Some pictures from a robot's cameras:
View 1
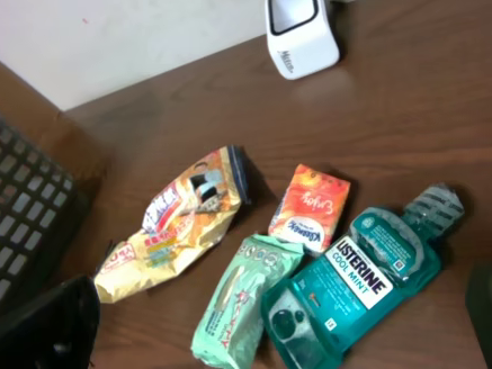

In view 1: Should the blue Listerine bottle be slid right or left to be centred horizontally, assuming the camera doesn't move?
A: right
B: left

B

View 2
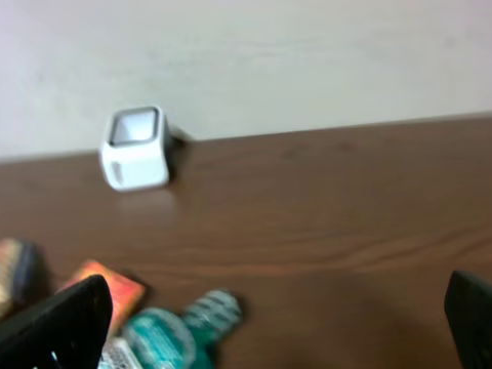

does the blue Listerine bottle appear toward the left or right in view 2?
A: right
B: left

B

